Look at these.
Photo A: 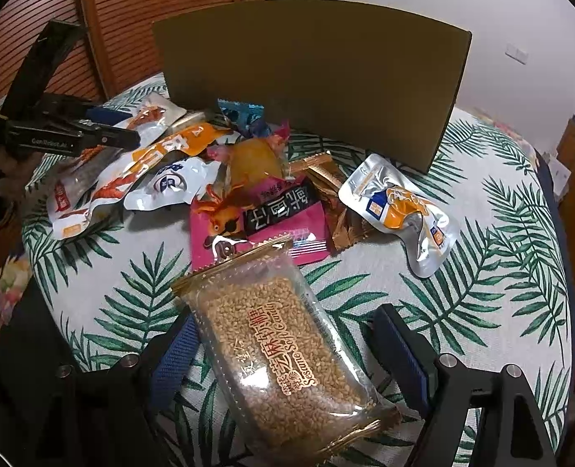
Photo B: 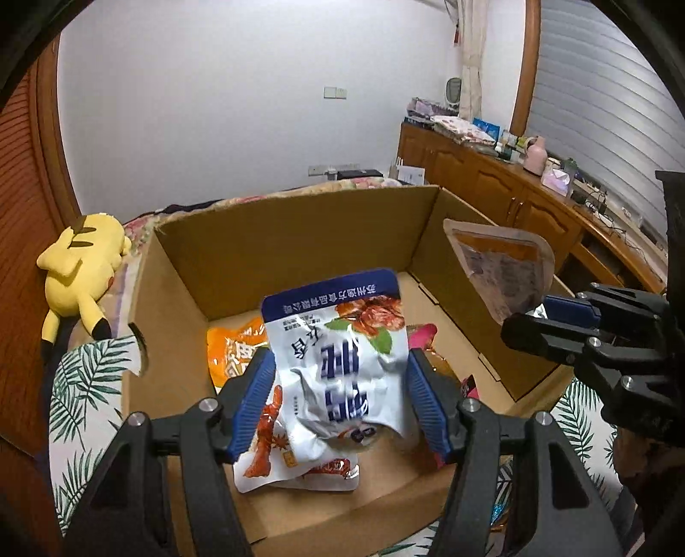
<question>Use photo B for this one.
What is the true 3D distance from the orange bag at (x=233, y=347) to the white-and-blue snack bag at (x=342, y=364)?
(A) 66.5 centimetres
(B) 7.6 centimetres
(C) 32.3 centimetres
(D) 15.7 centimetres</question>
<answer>D</answer>
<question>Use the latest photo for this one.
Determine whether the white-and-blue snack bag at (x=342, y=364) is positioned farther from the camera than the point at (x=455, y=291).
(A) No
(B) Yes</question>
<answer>A</answer>
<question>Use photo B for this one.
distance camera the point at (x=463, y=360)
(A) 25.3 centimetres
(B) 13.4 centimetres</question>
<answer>A</answer>
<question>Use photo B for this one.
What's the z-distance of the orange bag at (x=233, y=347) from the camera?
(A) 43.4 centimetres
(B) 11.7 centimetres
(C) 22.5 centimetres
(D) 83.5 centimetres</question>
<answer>C</answer>
